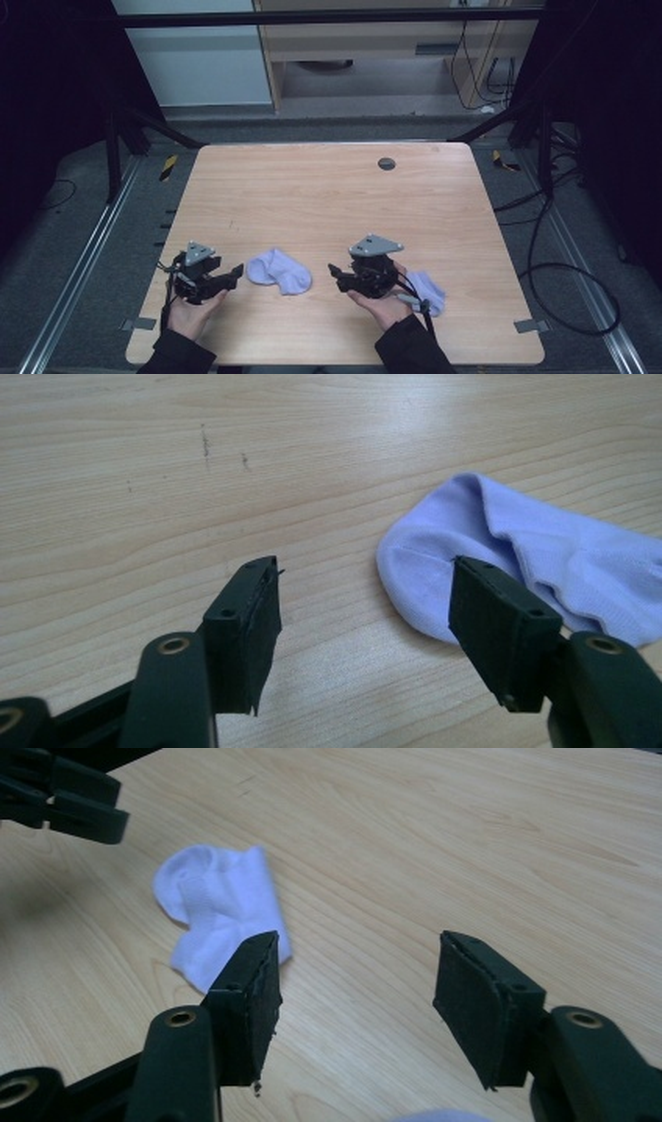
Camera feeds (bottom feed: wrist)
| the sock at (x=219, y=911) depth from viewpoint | 8.8 inches |
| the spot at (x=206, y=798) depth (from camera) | 13.4 inches |
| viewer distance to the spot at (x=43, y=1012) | 8.0 inches |
